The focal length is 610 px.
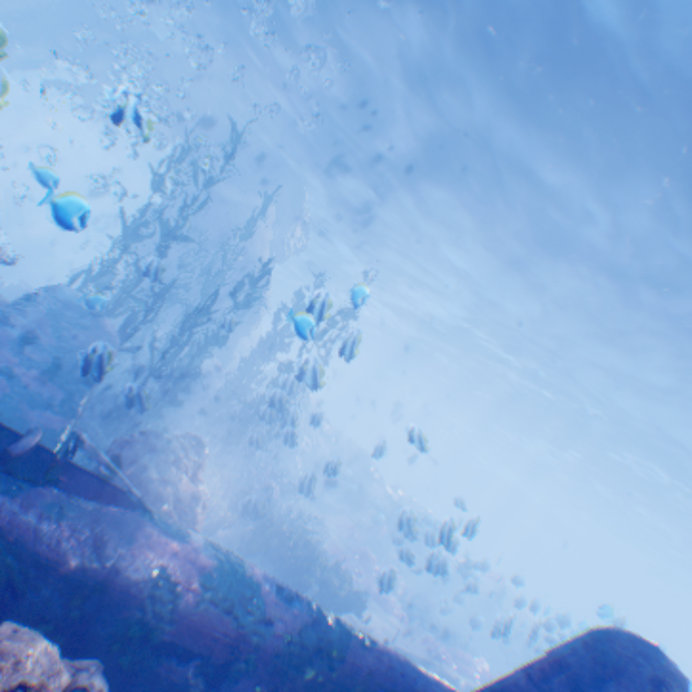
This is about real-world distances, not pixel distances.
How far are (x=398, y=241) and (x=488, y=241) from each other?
6.42 meters

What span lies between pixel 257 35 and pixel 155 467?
17.5m

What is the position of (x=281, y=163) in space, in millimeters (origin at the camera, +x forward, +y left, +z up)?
(28811, 3231, 9001)

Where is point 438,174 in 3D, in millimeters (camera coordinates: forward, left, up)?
(20741, -3039, 5923)

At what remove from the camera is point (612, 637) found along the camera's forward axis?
5950mm

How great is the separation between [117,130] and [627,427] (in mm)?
29660

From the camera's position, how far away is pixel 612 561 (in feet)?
250

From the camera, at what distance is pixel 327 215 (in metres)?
31.6

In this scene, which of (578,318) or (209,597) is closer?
(209,597)

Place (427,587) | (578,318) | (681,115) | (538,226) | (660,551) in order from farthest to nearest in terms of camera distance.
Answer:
1. (660,551)
2. (427,587)
3. (578,318)
4. (538,226)
5. (681,115)

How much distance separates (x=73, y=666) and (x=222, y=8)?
2056cm

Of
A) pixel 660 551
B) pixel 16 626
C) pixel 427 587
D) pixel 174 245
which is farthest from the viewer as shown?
pixel 660 551

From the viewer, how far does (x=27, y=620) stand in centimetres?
474

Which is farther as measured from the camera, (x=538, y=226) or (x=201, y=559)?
(x=538, y=226)

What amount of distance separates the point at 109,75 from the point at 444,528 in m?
26.6

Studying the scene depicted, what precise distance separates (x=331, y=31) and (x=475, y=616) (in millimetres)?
18225

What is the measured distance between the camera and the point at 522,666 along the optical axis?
587cm

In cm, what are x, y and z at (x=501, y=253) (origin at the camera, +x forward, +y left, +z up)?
(2318, -561, 358)

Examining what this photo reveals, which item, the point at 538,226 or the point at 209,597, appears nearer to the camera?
the point at 209,597

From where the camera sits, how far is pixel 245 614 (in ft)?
17.0

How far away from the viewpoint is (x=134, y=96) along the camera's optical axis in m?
6.06

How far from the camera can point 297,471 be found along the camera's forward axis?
27.3m

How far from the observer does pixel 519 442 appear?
169 ft
